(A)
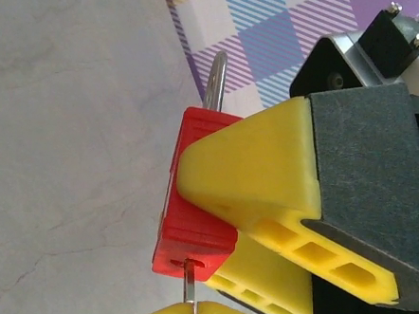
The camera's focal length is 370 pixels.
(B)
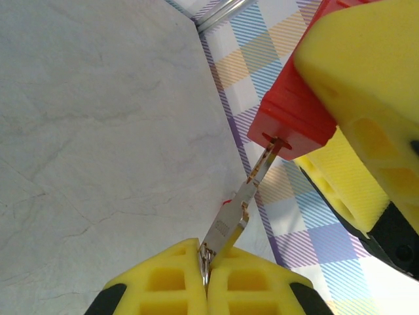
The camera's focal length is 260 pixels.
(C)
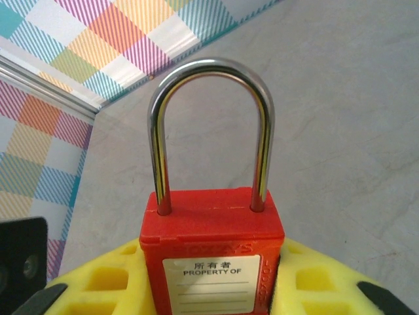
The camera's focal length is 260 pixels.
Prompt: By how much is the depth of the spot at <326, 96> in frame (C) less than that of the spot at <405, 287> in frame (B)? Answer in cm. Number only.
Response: 20.9

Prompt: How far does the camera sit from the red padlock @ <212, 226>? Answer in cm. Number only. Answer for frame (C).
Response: 7.4

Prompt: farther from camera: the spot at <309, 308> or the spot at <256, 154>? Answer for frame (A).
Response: spot at <309, 308>

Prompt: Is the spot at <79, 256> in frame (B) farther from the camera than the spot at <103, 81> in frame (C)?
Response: no

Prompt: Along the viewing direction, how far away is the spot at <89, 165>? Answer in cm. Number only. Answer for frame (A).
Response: 29.5

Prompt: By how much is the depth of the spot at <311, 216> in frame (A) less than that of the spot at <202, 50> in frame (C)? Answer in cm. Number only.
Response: 46.5

